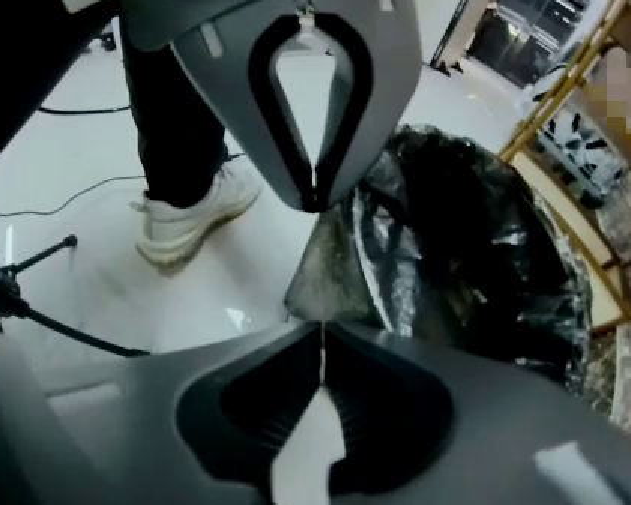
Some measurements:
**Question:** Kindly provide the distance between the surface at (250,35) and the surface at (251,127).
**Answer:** They're about 3.6 centimetres apart.

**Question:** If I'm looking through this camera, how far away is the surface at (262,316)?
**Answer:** I'd say 36.5 centimetres.

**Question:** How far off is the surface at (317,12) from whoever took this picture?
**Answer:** Around 5.0 centimetres.

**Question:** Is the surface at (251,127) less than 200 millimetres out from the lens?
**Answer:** yes

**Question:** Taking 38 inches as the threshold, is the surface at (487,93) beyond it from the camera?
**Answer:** yes

